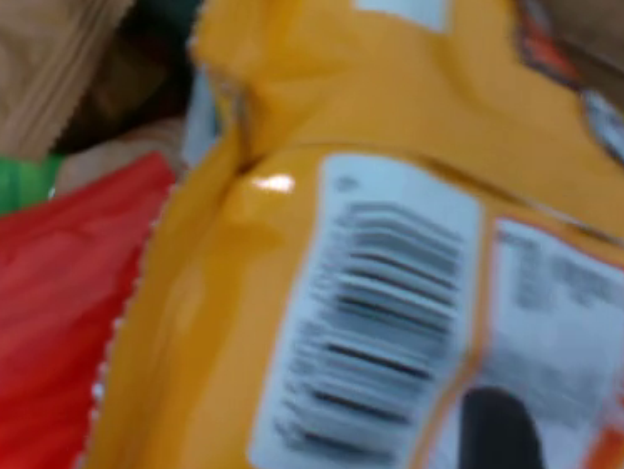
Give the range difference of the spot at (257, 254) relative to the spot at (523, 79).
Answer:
Roughly -2.8 centimeters
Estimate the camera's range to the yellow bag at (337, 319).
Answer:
Roughly 13.9 centimeters
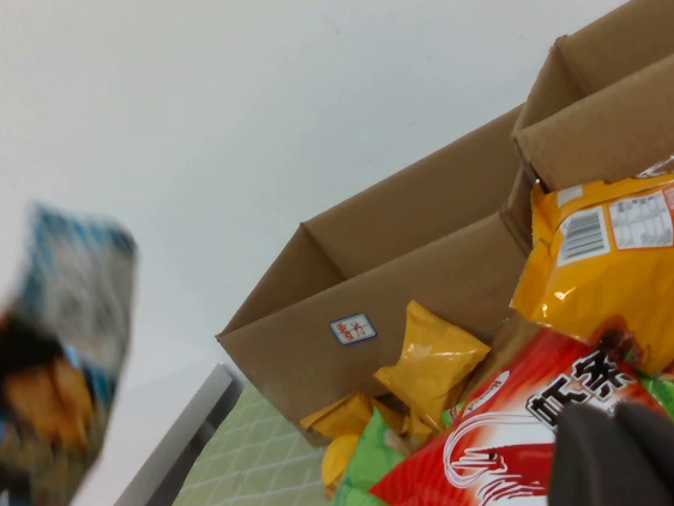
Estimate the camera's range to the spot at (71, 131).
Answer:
Roughly 88.5 centimeters
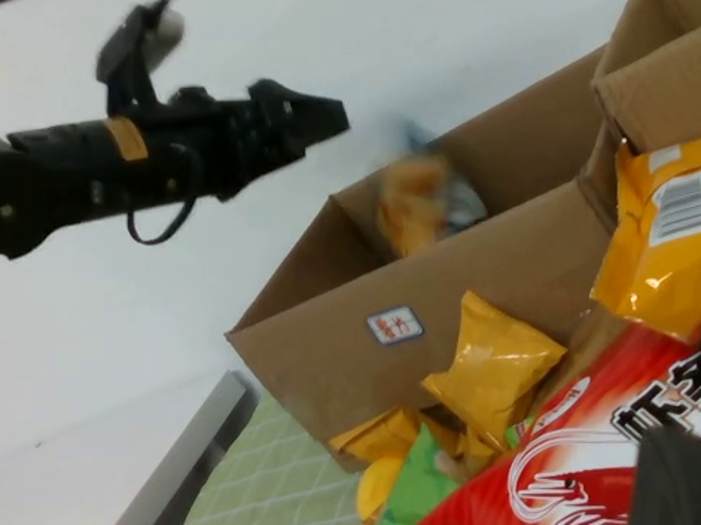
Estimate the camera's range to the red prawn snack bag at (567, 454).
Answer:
Roughly 38.0 centimeters
